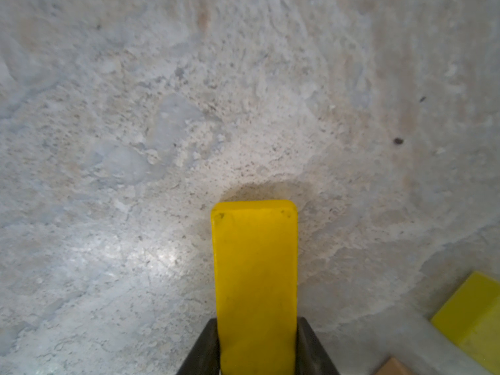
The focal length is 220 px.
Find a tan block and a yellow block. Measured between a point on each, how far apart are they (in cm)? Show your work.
Tan block: at (388, 374), depth ~ 10.0 cm
Yellow block: at (267, 274), depth ~ 7.6 cm
Offset across the image ~ 7.5 cm
Depth offset = 10.0 - 7.6 = 2.4 cm
Total distance = sqrt(offset across the image**2 + depth offset**2) = sqrt(7.5**2 + 2.4**2) = 7.9 cm
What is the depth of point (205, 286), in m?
0.096
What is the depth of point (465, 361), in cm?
10.7
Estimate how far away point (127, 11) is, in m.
0.077
